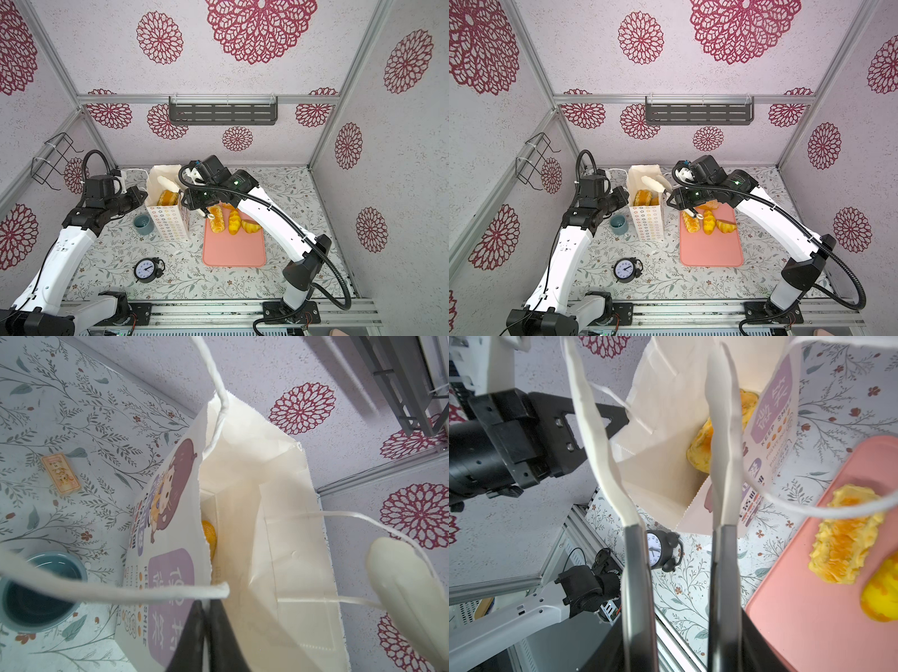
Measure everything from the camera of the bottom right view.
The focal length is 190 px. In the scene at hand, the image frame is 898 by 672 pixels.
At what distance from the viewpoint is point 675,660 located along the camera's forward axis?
1.352 ft

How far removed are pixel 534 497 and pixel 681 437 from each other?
527 mm

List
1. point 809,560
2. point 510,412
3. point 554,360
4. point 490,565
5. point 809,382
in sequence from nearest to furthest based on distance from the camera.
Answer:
1. point 510,412
2. point 809,560
3. point 809,382
4. point 554,360
5. point 490,565

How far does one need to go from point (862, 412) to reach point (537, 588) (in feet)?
3.298

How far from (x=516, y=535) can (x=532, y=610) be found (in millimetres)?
348

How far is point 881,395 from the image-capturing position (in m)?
0.290

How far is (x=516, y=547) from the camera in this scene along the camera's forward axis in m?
0.616

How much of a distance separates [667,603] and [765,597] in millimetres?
218

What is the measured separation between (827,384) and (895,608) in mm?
354

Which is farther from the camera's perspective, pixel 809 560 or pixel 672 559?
pixel 672 559

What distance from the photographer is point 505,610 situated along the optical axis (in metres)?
0.338

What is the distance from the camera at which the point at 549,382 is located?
0.459 meters

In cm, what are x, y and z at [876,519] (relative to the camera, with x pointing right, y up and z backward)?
(28.3, -2.0, -24.5)

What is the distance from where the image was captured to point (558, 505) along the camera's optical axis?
639 mm

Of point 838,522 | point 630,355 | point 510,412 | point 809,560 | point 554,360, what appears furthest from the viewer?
point 630,355

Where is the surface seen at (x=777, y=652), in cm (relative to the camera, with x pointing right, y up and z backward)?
(17.9, -23.9, -31.7)

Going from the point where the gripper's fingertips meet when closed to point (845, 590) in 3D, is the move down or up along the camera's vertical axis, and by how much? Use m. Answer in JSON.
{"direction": "down", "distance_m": 0.080}

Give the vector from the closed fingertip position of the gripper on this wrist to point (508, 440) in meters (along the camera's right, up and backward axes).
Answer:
(-0.131, 0.094, -0.056)

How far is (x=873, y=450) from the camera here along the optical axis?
0.933 feet

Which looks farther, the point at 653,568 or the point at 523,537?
the point at 523,537

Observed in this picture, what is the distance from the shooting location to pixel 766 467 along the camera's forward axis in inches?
10.35

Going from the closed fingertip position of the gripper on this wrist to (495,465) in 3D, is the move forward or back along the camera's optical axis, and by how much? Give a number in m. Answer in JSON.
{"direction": "forward", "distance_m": 0.073}

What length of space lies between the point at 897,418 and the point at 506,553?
96.1cm

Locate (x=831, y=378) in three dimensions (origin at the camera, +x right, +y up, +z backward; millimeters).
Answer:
(296, 222, -330)

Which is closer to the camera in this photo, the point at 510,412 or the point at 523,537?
the point at 510,412

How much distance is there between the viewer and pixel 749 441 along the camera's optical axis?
0.188 meters

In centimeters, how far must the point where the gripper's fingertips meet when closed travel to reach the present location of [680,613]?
37.1
